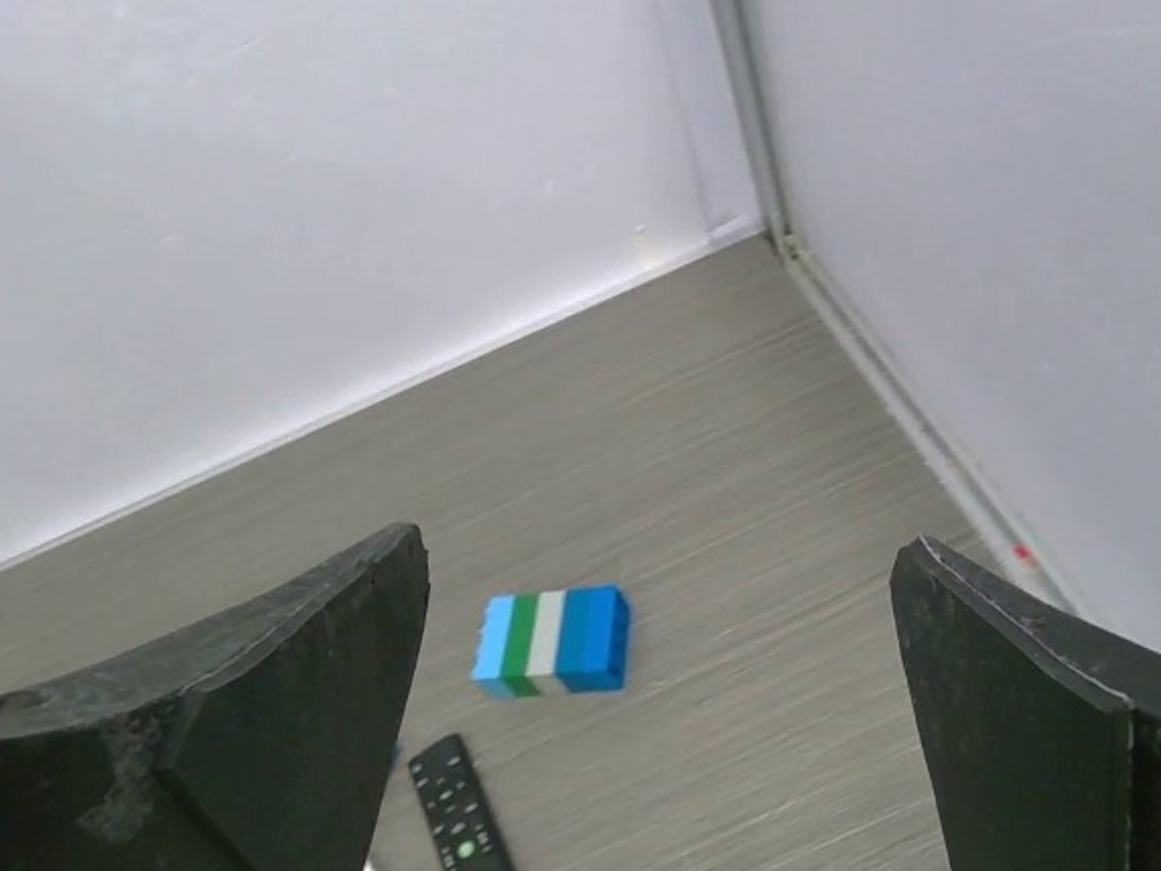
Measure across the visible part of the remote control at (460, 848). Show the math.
Real span ~ 4.1 cm
Opposite edges: (438, 858), (498, 834)
Span in pixels = sqrt((498 - 438)**2 + (858 - 834)**2) = 65 px
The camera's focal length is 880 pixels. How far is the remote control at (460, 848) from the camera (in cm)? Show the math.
Distance from the camera = focal length * real span / span in pixels = 880 * 4.1 / 65 = 55.5 cm
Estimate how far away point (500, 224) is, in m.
0.821
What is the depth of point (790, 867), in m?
0.494
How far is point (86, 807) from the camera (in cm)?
6.4
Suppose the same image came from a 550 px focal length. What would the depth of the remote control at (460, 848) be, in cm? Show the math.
Distance from the camera = focal length * real span / span in pixels = 550 * 4.1 / 65 = 34.7 cm
